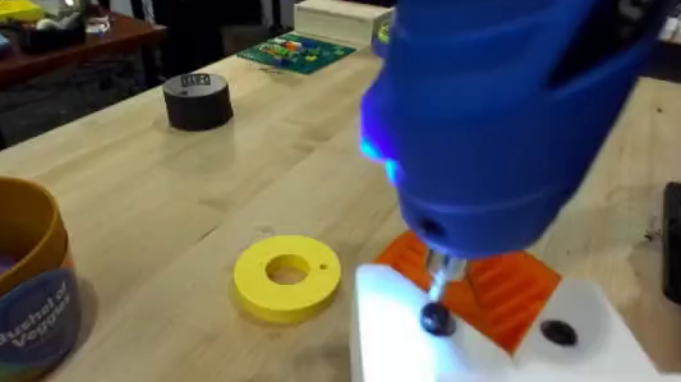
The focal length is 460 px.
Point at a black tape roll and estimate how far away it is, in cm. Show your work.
Position in the image: (198, 95)
Edges: (167, 107), (229, 96)
Size in pixels = sqrt((229 - 167)^2 + (107 - 96)^2) = 63 px
Physical size ≈ 8.0 cm
Depth = focal length * physical size / size in pixels = 460 * 8.0 / 63 = 58.4 cm
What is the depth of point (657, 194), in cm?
52.0
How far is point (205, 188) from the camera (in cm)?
50.9
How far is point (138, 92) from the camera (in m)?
2.93
